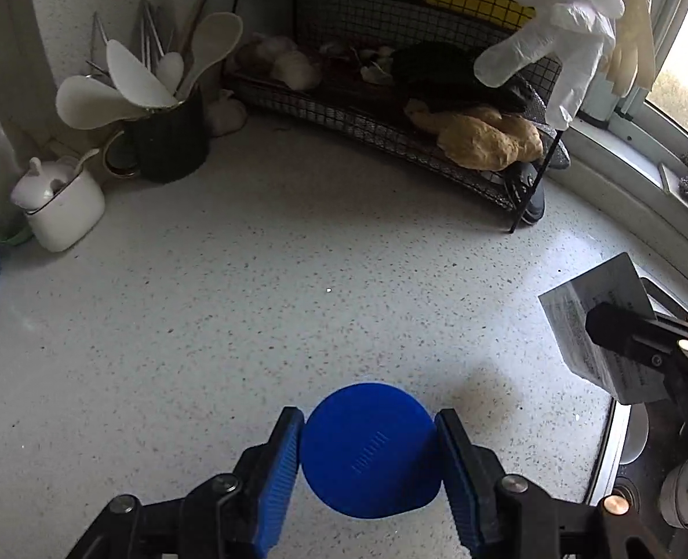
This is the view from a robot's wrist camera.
Prompt: What distance is the flattened paper carton at [575, 330] from the camera at in cm? A rough figure will do. Number only.
Response: 18

Prompt: What distance is the speckled white desk at [257, 303] from the camera at in cm? A rough figure will do. Number only.
Response: 25

Prompt: Identify the one closer to the camera: point [428, 142] or the steel sink at [607, 471].
Response: steel sink at [607, 471]

Prompt: Distance of the round blue lid at [368, 449] from camera < 13 centimetres? (yes/no)
Response: yes

